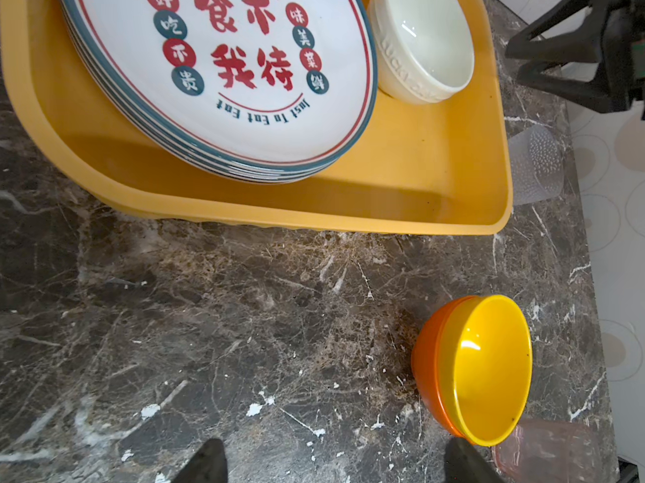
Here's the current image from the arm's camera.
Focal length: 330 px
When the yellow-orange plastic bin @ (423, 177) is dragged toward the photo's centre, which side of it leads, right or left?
Left.
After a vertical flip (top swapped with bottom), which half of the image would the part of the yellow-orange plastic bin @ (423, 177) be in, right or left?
Right.
